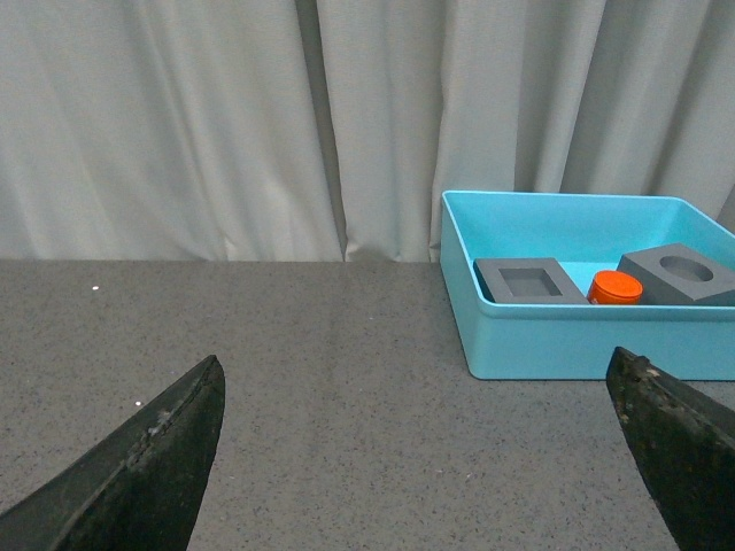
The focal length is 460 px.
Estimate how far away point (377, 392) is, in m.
0.443
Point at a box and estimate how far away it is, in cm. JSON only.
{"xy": [511, 341], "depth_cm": 42.0}
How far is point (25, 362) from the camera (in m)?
0.462
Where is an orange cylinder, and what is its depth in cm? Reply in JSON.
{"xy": [613, 287], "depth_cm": 47.4}
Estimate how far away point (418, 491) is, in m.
0.359
